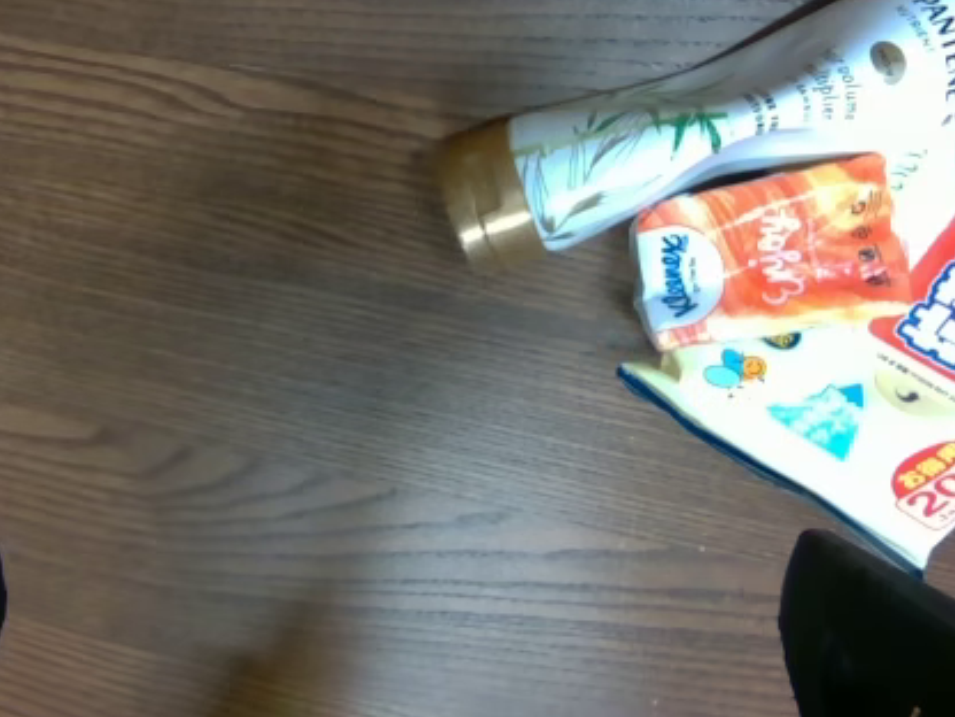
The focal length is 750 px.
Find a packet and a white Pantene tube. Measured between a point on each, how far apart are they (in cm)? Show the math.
Packet: pixel (772, 258), depth ≈ 23.3 cm
White Pantene tube: pixel (884, 76), depth ≈ 20.1 cm
Offset in the image plane ≈ 4.9 cm
Depth offset = 23.3 - 20.1 = 3.2 cm
Distance = √(offset in the image plane² + depth offset²) = √(4.9² + 3.2²) = 5.9 cm
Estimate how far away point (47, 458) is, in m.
0.346
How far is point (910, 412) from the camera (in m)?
0.238
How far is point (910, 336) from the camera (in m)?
0.237
